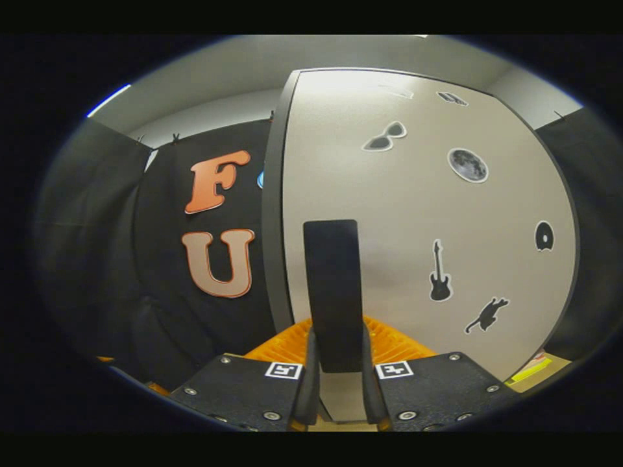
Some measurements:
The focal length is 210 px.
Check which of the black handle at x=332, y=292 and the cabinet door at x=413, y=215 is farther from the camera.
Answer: The cabinet door
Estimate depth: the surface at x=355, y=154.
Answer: Approx. 18.1 centimeters
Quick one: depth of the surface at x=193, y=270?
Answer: Approx. 75.9 centimeters
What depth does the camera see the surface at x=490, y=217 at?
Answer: Approx. 15.2 centimeters
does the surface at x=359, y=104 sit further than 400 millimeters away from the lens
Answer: Nope
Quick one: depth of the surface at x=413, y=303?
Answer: Approx. 15.4 centimeters
